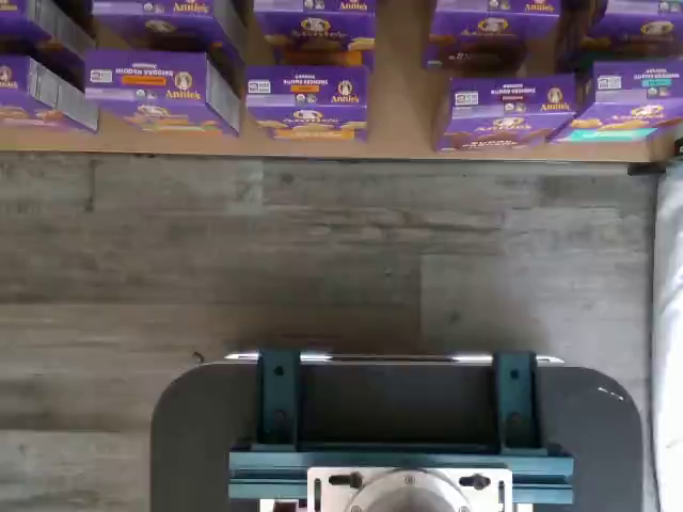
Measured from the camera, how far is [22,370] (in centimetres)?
101.6

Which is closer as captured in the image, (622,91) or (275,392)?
(275,392)

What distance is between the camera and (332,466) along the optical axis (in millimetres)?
595

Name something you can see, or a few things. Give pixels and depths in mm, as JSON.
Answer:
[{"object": "purple boxes", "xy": [307, 101], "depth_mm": 731}, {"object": "grey floor", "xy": [320, 256], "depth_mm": 1000}, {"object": "teal-bracketed mount", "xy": [280, 400], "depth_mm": 644}]

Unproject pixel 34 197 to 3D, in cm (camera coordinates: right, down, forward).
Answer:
(-49.5, -10.9, 101.5)

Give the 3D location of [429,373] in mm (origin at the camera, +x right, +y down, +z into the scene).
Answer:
(82, 110, 668)

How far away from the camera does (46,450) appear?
3.334ft

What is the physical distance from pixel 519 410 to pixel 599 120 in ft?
1.23

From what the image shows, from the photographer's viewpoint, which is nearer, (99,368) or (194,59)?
(194,59)

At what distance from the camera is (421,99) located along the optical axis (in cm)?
92.1

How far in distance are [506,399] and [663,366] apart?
439 mm

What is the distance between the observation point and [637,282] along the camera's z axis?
0.98 m

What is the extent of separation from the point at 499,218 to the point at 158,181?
533 mm

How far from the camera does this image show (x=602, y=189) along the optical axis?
97.8cm

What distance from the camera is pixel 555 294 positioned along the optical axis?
985 millimetres

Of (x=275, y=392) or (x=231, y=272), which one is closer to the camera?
(x=275, y=392)

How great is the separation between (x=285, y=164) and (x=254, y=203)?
7.7 centimetres

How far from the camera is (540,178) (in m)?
0.98
